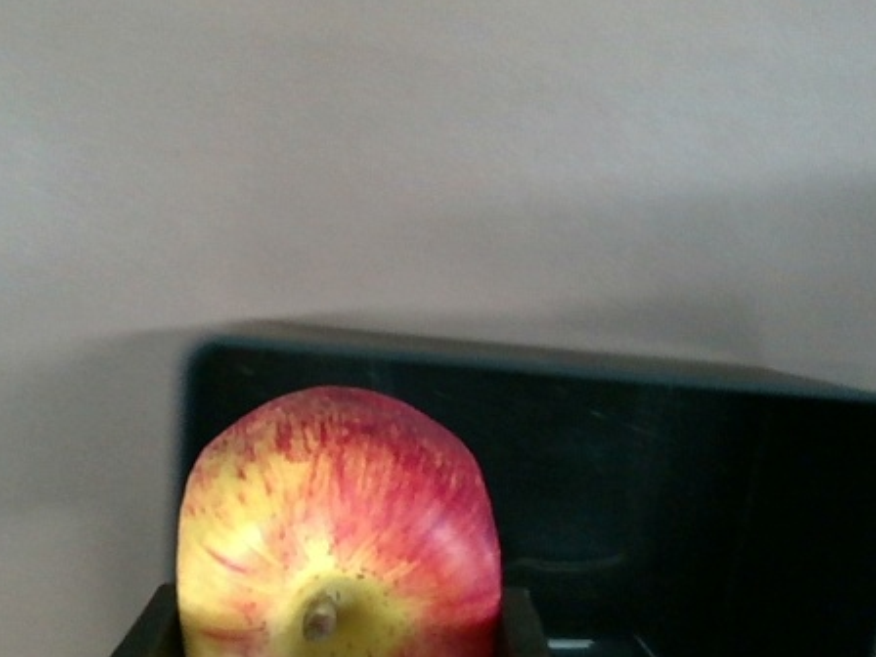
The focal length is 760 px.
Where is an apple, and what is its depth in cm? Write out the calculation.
Location: (337, 573)
Opposite edges: (176, 574), (501, 574)
Span in the image = 501 - 176 = 325 px
Real span: about 6.1 cm
Distance from the camera = focal length * real span / span in the image = 760 * 6.1 / 325 = 14.3 cm
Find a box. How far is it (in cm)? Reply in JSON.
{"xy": [699, 470], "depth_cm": 42.4}
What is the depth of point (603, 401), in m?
0.408
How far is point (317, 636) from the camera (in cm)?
13.7
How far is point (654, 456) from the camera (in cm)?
41.9
